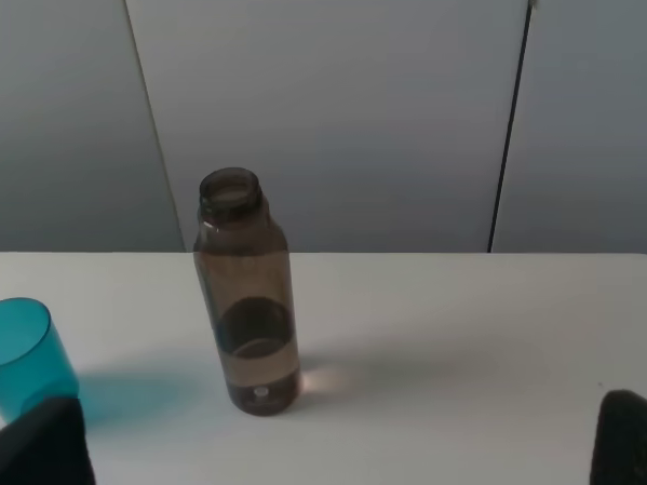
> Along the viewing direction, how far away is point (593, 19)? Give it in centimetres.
64
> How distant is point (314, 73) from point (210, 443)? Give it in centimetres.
39
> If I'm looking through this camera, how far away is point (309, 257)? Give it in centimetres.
67
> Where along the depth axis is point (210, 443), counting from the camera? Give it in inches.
20
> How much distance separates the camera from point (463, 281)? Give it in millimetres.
636
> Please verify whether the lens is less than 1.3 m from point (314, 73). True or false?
True.
